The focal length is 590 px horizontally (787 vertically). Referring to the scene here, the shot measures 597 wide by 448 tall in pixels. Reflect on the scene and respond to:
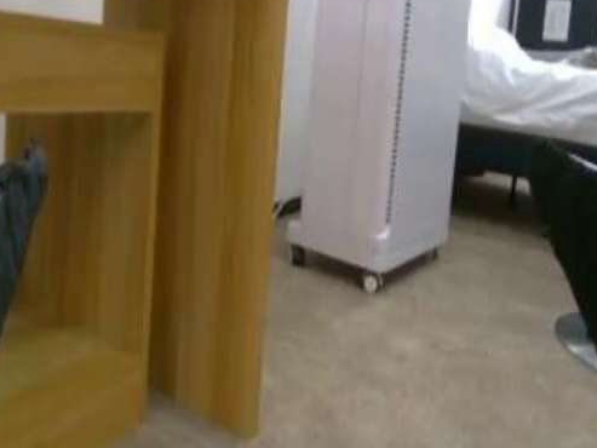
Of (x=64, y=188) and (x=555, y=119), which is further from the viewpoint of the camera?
(x=555, y=119)

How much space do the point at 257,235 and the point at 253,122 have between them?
13.1cm

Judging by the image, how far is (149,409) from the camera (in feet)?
3.264

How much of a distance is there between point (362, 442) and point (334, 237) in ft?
2.375

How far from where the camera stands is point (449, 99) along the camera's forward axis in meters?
1.851

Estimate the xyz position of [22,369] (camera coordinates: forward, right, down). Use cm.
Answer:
(84.9, -41.0, 16.2)

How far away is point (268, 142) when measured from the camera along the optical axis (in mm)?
895

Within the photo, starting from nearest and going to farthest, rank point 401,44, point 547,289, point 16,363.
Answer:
point 16,363 < point 401,44 < point 547,289

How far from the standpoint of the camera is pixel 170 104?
962mm

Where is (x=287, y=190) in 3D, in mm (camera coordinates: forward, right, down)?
(2279, -47, -100)

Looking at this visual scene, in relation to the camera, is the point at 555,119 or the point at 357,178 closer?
the point at 357,178

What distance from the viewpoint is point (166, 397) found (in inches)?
40.70

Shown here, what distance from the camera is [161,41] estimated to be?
86.4cm

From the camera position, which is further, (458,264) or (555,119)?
(555,119)

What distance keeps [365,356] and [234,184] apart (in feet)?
1.711

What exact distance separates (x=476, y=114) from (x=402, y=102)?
3.946ft

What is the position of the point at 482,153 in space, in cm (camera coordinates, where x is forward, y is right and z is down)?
(275.1, 82.9, -24.8)

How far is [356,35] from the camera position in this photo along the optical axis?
5.205ft

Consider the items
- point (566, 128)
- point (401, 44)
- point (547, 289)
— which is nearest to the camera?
point (401, 44)

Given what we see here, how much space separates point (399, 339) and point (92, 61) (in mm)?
903

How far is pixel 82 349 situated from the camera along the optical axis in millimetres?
928

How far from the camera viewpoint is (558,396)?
1.272 metres

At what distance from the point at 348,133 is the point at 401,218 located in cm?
24.1
